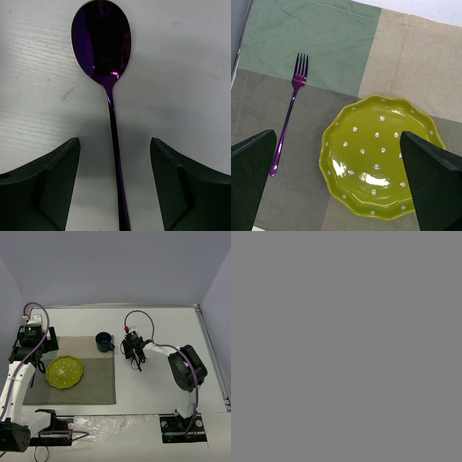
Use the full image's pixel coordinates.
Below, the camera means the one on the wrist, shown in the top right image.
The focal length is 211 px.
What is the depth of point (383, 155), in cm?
33.8
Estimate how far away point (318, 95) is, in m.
0.353
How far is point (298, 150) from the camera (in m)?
0.351
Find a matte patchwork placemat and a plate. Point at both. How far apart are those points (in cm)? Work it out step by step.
Matte patchwork placemat: pixel (321, 31), depth: about 35.5 cm
Plate: pixel (377, 160), depth: about 33.8 cm
Offset across the image: about 23.3 cm
Depth offset = 35.5 - 33.8 = 1.7 cm
Total distance = sqrt(offset across the image^2 + depth offset^2) = sqrt(23.3^2 + 1.7^2) = 23.4 cm
